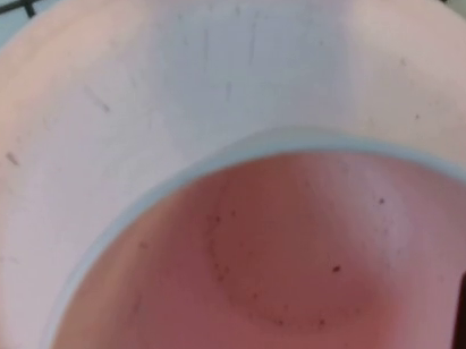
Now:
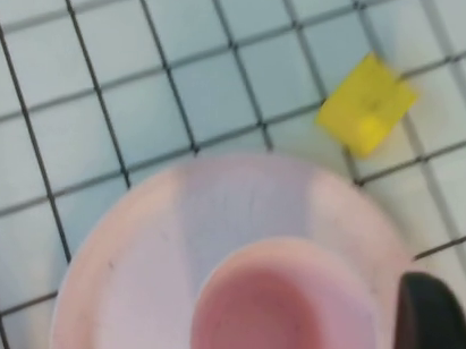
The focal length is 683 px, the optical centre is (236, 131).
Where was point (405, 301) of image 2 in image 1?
on the gripper
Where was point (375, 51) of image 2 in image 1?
out of view
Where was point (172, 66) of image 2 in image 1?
out of view
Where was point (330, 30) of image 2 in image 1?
out of view
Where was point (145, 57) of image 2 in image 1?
out of view
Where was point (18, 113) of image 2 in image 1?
out of view
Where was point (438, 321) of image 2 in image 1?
on the gripper
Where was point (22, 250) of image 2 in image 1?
out of view
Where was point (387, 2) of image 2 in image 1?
out of view
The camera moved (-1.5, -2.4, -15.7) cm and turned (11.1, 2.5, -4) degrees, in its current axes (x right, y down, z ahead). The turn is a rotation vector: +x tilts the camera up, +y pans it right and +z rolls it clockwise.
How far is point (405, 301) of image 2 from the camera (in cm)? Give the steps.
In image 1: it moves with the camera, so can't triangulate
Estimated depth ≈ 10.1 cm
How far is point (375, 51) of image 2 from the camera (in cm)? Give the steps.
In image 1: out of view, so can't triangulate
Estimated depth ≈ 40.2 cm
